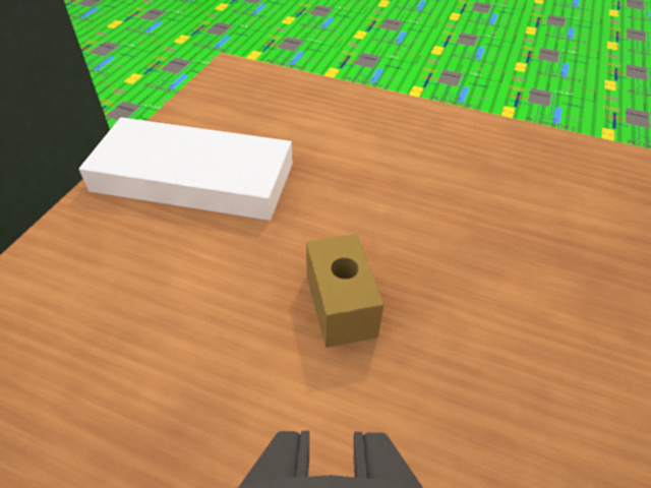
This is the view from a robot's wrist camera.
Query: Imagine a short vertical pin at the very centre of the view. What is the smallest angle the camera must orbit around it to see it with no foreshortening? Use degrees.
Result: 48
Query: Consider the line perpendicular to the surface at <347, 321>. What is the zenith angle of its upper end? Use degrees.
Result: 90
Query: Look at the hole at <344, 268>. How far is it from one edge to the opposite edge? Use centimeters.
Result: 2
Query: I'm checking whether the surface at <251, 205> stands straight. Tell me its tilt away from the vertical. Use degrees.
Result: 0
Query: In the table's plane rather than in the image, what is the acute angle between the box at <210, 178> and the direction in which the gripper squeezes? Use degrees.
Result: 11
